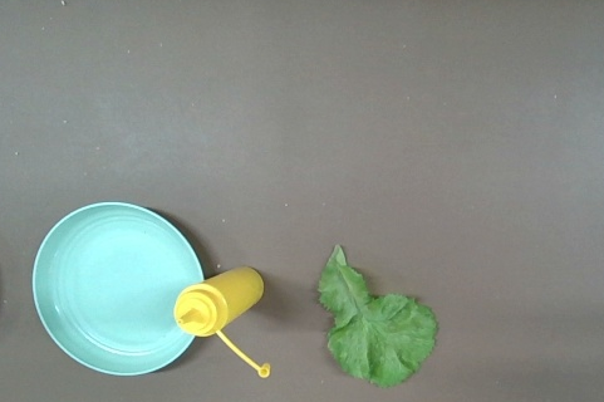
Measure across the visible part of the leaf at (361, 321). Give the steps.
Physical size ≈ 14.3 cm
Edges: (320, 293), (421, 363)
Size in pixels = √((421 - 320)² + (363 - 293)²) = 123 px
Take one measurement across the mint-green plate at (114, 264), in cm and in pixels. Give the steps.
Physical size ≈ 19.6 cm
Edges: (102, 371), (129, 205)
Size in pixels = √((129 - 102)² + (371 - 205)²) = 168 px
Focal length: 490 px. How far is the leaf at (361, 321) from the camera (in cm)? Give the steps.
Depth = focal length · physical size / size in pixels = 490 · 14.3 / 123 = 57.0 cm
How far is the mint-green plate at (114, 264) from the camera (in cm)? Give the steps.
Depth = focal length · physical size / size in pixels = 490 · 19.6 / 168 = 57.2 cm
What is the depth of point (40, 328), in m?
0.581
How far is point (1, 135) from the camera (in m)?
0.550
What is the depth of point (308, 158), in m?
0.541
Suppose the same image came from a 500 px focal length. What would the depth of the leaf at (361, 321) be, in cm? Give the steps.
Depth = focal length · physical size / size in pixels = 500 · 14.3 / 123 = 58.1 cm
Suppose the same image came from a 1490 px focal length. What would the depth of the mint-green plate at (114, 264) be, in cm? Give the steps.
Depth = focal length · physical size / size in pixels = 1490 · 19.6 / 168 = 173.8 cm
